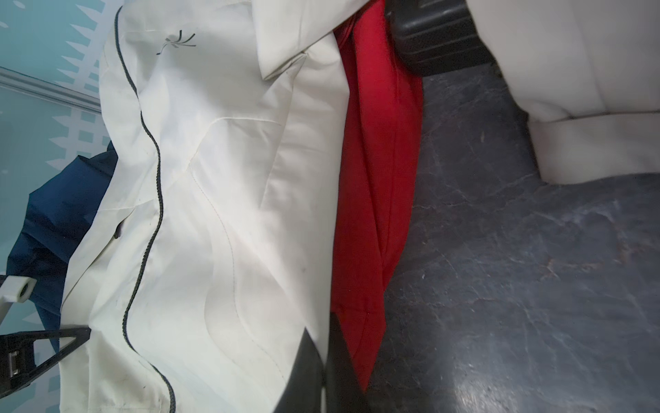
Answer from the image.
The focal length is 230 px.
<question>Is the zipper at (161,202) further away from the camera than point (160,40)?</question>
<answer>No.</answer>
